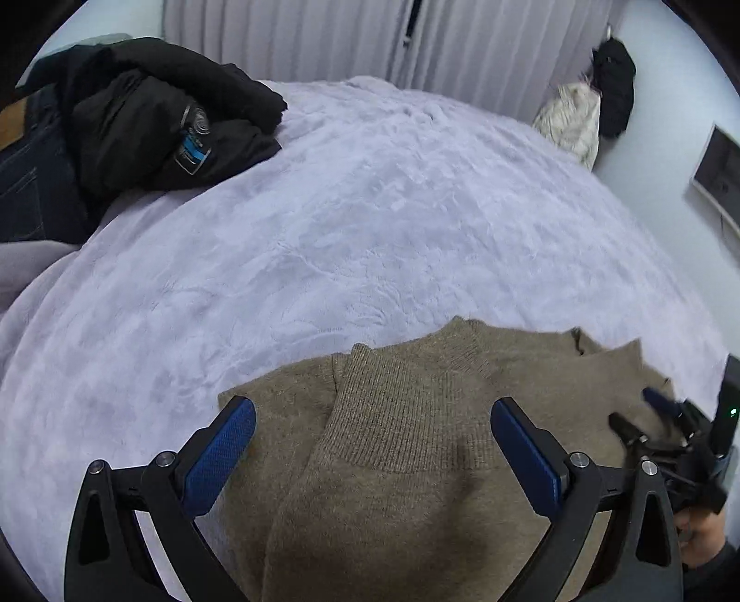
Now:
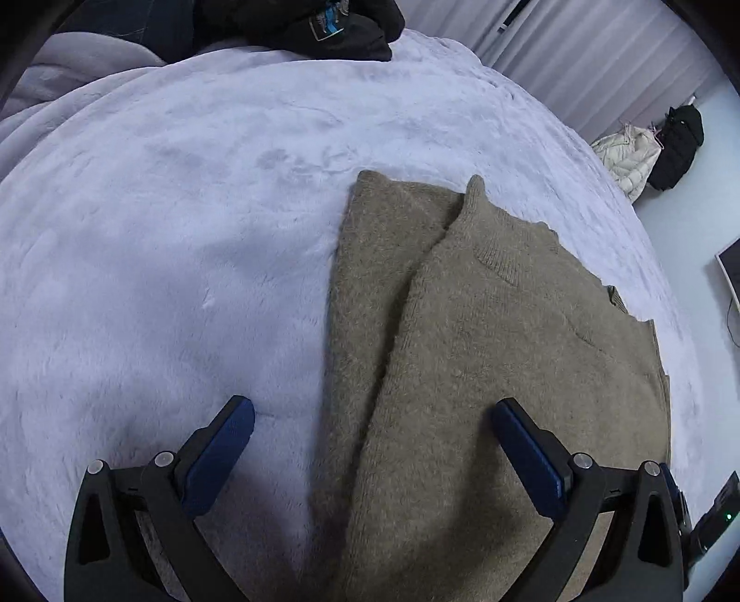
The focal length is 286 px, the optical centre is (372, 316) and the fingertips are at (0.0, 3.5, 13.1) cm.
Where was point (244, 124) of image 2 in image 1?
[133, 348]
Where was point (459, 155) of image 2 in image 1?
[345, 275]
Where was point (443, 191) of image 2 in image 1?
[311, 364]
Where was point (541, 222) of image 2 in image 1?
[456, 317]
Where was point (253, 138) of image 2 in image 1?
[143, 363]
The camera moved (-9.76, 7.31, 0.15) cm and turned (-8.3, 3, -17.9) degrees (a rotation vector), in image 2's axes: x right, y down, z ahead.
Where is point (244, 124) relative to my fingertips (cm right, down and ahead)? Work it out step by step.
Match in image 1: (133, 348)
Lens distortion: too large to triangulate
Estimated depth: about 15.1 cm
Right of the camera: about -8.8 cm
Down from the camera: about -13.3 cm
Offset = (right, down, depth) - fingertips = (-8.8, -13.3, 15.1) - (0.0, 3.5, 13.1) = (-8.8, -16.8, 2.0) cm
Would the fingertips close on that exact spot? no
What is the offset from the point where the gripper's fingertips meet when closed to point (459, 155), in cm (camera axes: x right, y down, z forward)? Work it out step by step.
Match in image 1: (345, 275)
Lens distortion: too large to triangulate
Estimated depth: about 22.0 cm
Right of the camera: about 7.9 cm
Down from the camera: about -14.5 cm
Offset = (right, down, depth) - fingertips = (7.9, -14.5, 22.0) - (0.0, 3.5, 13.1) = (7.9, -18.0, 8.9) cm
Would the fingertips close on that exact spot? no
